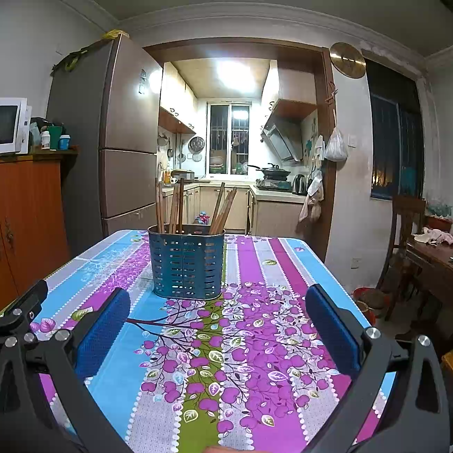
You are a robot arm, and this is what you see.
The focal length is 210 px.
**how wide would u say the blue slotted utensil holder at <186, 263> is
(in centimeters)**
About 14.4 cm.

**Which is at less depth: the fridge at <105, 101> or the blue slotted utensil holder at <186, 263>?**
The blue slotted utensil holder, it seems.

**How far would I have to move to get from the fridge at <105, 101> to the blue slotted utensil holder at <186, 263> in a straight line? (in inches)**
Around 38.2 in, point to point.

